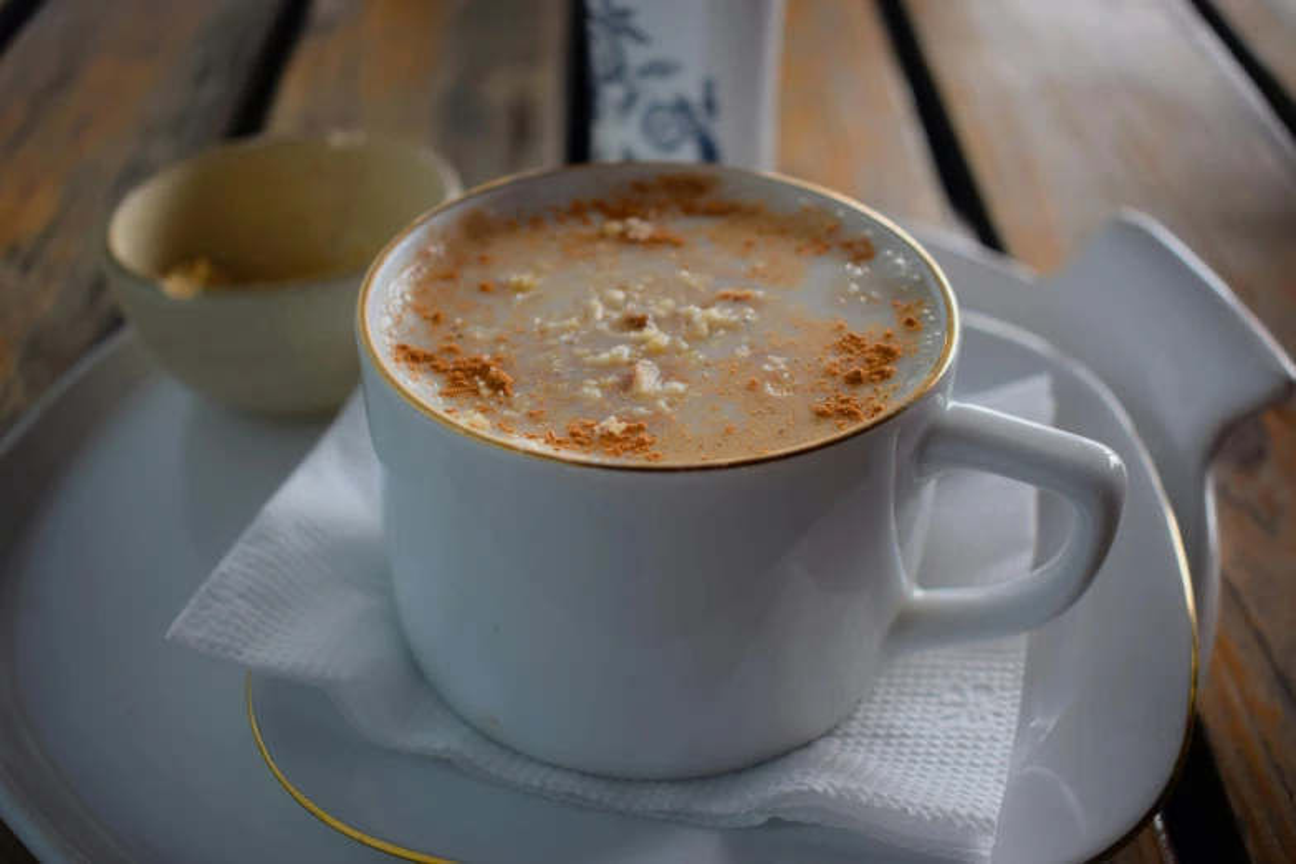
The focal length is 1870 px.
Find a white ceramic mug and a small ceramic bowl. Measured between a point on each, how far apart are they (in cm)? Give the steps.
White ceramic mug: pixel (696, 548), depth ~ 24.9 cm
Small ceramic bowl: pixel (267, 260), depth ~ 40.1 cm
Gap across the image ~ 10.3 cm
Depth gap = 40.1 - 24.9 = 15.2 cm
Total distance = sqrt(gap across the image**2 + depth gap**2) = sqrt(10.3**2 + 15.2**2) = 18.4 cm
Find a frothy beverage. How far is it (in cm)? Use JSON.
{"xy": [664, 323], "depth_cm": 28.6}
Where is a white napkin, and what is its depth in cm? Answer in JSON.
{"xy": [830, 780], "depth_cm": 26.5}
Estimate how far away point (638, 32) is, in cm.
39.4
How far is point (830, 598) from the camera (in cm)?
26.3
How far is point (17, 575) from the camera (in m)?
0.314
